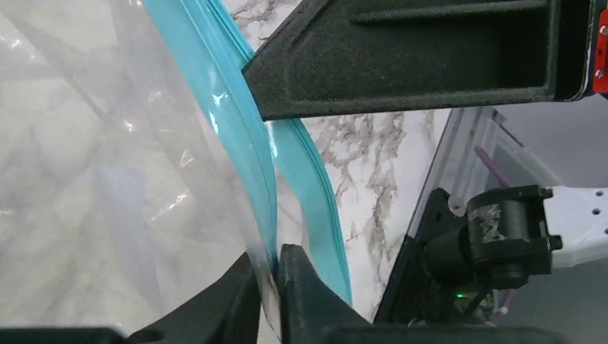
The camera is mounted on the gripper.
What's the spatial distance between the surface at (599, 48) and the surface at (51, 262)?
13.6 inches.
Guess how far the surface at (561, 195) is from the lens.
15.0 inches.
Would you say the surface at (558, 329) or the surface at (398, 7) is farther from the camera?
The surface at (558, 329).
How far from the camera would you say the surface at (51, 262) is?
12.3 inches.
